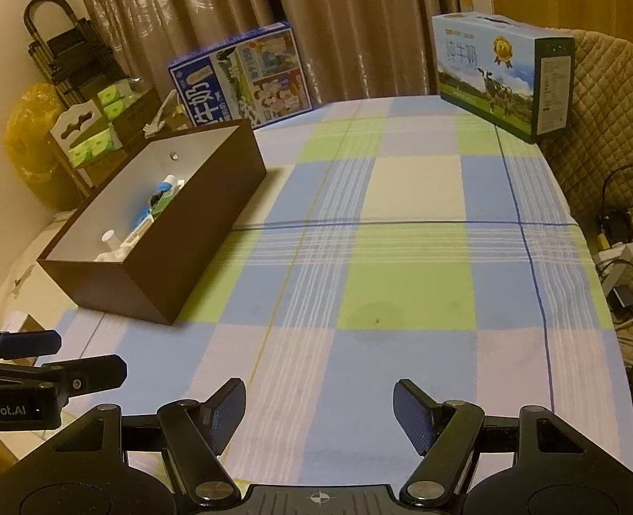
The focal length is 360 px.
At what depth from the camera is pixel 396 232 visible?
460 millimetres

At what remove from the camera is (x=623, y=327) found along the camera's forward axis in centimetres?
55.3

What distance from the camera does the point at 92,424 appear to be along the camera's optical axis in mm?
70

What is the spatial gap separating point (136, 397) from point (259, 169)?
0.417 m

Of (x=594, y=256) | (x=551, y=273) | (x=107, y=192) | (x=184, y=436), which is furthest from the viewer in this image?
(x=594, y=256)

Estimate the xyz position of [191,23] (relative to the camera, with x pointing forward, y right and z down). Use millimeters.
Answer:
(1504, -638, -1233)

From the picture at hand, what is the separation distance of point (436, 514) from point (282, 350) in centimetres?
33.1

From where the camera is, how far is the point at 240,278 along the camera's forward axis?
46.4 centimetres

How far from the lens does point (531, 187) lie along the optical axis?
463 mm

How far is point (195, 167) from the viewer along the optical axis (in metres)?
0.676

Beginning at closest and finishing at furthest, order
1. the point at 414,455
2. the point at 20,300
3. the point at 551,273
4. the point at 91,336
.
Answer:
the point at 414,455, the point at 551,273, the point at 91,336, the point at 20,300

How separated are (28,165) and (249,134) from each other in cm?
148.2

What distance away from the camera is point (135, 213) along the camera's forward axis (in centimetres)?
63.6

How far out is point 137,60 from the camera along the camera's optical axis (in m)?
1.696

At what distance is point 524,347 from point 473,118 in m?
0.514

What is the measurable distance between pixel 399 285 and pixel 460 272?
7.3 cm

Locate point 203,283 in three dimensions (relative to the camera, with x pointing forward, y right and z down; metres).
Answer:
(0.474, -0.153, 0.034)

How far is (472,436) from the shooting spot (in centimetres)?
7.0

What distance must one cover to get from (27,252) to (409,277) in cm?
186.9

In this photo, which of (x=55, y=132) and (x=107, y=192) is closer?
(x=107, y=192)

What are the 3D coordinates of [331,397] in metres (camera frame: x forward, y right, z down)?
(0.315, 0.014, 0.129)

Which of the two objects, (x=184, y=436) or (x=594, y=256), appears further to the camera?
(x=594, y=256)
